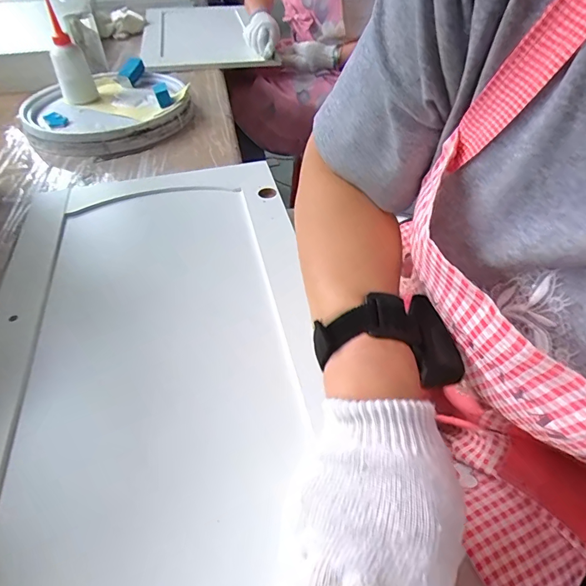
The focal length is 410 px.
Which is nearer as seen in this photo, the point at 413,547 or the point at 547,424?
the point at 413,547

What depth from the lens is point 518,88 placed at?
0.193m

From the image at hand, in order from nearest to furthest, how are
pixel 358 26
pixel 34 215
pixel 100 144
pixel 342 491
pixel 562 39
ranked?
pixel 562 39, pixel 342 491, pixel 34 215, pixel 100 144, pixel 358 26

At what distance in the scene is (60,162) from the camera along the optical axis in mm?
686

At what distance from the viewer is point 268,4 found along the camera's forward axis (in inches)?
41.32

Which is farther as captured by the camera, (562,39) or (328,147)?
(328,147)

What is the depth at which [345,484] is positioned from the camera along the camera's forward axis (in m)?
0.231

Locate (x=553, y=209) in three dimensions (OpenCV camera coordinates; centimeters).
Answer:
(12.4, -4.0, 19.6)

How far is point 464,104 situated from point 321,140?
11.9cm

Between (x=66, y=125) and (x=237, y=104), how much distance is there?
421 millimetres

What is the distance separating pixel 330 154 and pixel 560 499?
0.327m

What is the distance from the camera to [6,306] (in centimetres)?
42.4

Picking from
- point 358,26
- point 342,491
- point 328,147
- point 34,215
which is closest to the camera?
point 342,491

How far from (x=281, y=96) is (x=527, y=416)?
104.3cm

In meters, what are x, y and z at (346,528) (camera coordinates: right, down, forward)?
(0.028, 0.123, 0.216)

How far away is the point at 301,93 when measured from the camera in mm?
1038

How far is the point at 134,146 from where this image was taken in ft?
2.231

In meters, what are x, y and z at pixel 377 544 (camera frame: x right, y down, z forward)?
(0.043, 0.127, 0.209)

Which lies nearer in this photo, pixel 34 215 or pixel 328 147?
pixel 328 147

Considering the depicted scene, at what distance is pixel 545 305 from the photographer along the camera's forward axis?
0.712 ft

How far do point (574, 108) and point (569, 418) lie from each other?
0.148 meters

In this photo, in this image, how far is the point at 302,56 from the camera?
40.71 inches
